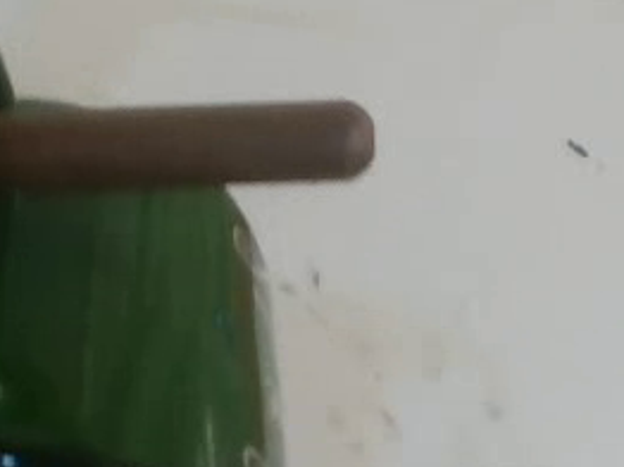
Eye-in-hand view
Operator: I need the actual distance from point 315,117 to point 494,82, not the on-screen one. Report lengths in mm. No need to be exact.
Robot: 354mm
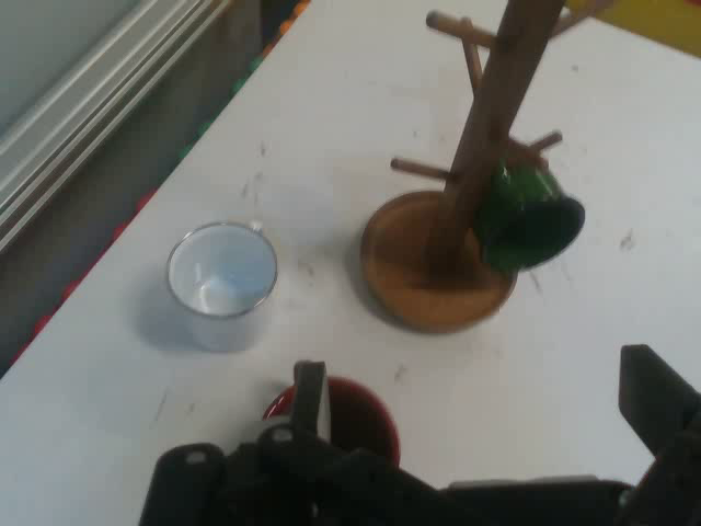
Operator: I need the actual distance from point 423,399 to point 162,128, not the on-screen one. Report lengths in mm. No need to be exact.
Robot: 539mm
